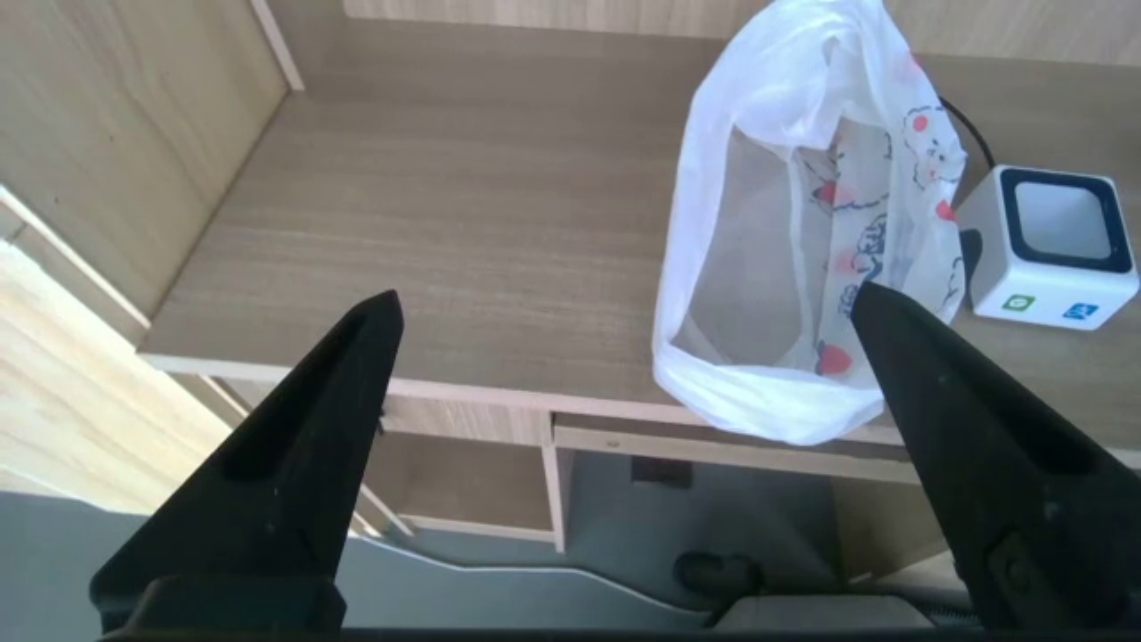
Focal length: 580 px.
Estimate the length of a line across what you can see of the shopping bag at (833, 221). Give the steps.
Physical span ~ 19.4 cm
Endpoints: (672, 196), (959, 242)
Span in pixels = sqrt((959 - 672)**2 + (242 - 196)**2) = 291 px
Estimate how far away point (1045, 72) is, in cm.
64.6
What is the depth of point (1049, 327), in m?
0.464
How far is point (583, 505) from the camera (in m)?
1.079
